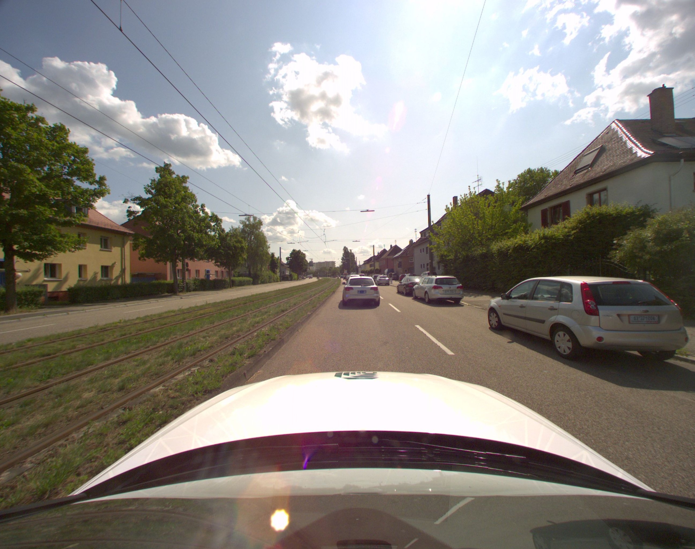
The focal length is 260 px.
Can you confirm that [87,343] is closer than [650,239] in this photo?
Yes

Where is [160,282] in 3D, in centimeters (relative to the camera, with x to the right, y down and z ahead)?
(-2026, 104, 2745)

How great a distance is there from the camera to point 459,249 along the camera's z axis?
23521 mm

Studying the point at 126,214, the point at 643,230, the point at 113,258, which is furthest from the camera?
the point at 113,258

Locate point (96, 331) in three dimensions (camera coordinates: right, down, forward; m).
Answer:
(-6.98, 1.58, 7.08)

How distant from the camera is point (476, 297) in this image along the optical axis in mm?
15410

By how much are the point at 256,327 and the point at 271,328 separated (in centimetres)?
56

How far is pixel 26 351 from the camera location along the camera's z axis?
17.2 ft

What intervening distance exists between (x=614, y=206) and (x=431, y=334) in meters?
14.0

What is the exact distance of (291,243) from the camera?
5617 centimetres

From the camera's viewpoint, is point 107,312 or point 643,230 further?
point 107,312

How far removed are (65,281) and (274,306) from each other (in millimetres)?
22749

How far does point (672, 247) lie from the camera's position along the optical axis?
777 centimetres

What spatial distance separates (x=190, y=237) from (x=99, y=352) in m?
25.6

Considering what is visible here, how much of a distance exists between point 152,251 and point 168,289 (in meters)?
5.36

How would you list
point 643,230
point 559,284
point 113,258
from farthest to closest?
point 113,258, point 643,230, point 559,284

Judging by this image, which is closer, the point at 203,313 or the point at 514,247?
the point at 203,313

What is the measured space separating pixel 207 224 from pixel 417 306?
28694 mm

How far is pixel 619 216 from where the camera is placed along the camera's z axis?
41.9ft

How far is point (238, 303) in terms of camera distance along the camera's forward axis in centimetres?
1397

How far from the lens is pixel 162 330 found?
6951mm

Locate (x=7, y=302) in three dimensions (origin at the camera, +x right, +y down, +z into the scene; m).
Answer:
(-20.12, 1.69, 15.20)

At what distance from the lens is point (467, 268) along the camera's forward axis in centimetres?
2136
